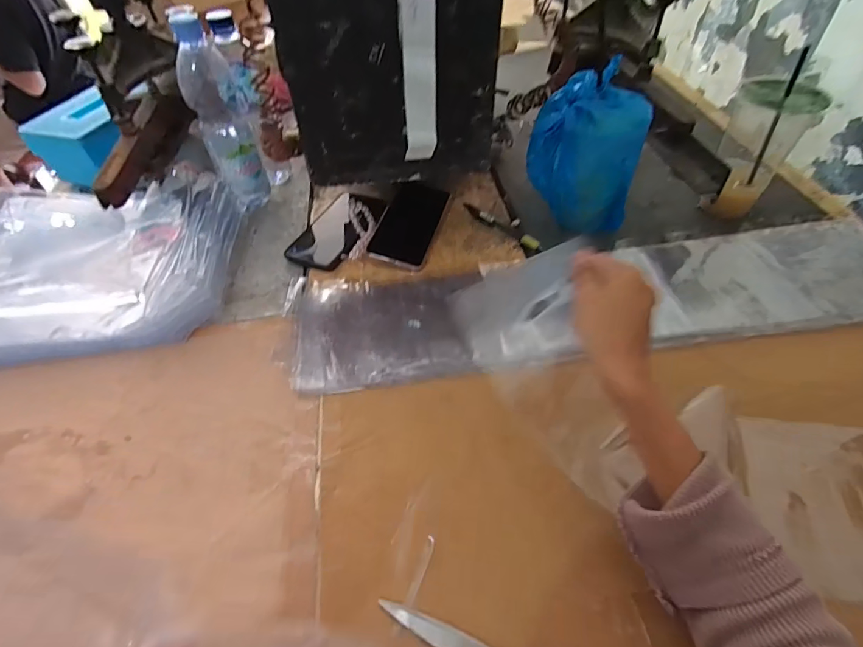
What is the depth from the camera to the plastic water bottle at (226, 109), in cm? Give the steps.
Edge pixels: (173, 9), (261, 206)
Actual size parallel to the image plane ≈ 28.9 cm
Size in the image = √((261 - 173)² + (206 - 9)²) = 216 px
Focal length ≈ 440 px
Depth = focal length × actual size / size in the image = 440 × 28.9 / 216 = 58.9 cm
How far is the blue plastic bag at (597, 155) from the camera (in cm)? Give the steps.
Edge pixels: (619, 54), (568, 231)
Actual size parallel to the image plane ≈ 22.6 cm
Size in the image = √((619 - 568)² + (231 - 54)²) = 184 px
Depth = focal length × actual size / size in the image = 440 × 22.6 / 184 = 54.0 cm
